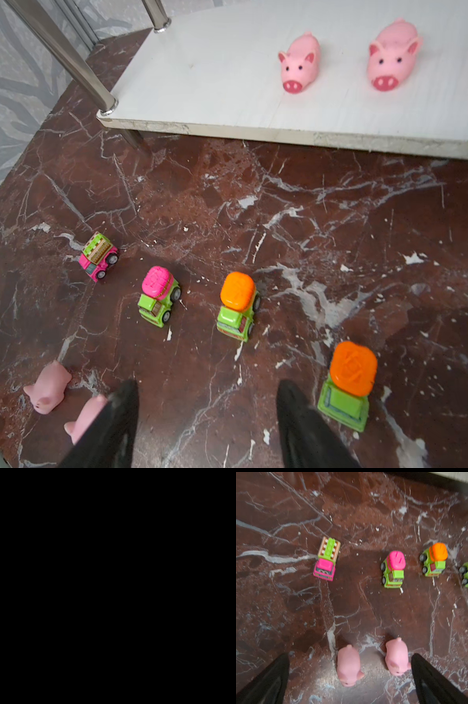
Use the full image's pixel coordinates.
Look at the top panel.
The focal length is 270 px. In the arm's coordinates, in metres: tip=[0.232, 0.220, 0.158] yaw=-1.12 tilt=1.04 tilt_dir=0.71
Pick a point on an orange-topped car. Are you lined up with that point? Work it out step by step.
Orange-topped car: at (349, 382)
Going straight down, the gripper lands at: (277, 397)
Offset right in the image ≈ 0.053 m
Offset up in the image ≈ 0.006 m
Image right, in the arm's axes = (cos(yaw), sin(yaw)) = (cos(-1.12), sin(-1.12)) = (0.436, -0.900)
Image up, in the arm's axes = (-sin(yaw), cos(yaw)) = (0.900, 0.436)
Move = offset right · image right + offset up · image up = 0.053 · (0.436, -0.900) + 0.006 · (0.900, 0.436) = (0.029, -0.045) m
Goal = tip + move = (0.232, 0.220) + (0.029, -0.045) = (0.261, 0.175) m
Length of the move = √(0.029² + (-0.045)²) = 0.054 m
Lined up (within 0.02 m)? 0.054 ≥ 0.02, so no
